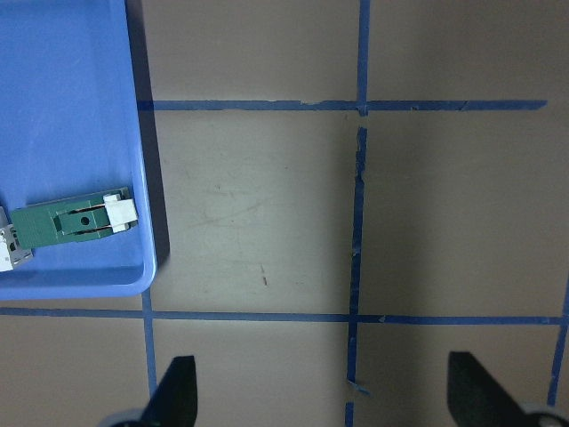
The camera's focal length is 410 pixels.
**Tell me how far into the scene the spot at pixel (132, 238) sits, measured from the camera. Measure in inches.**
18 in.

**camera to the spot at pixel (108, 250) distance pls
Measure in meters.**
0.47 m.

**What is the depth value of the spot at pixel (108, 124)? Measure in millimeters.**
435 mm.

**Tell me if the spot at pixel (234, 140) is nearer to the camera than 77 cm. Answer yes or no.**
Yes.

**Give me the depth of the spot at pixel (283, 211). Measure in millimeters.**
452 mm.

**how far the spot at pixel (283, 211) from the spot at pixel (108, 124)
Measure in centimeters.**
21 cm.

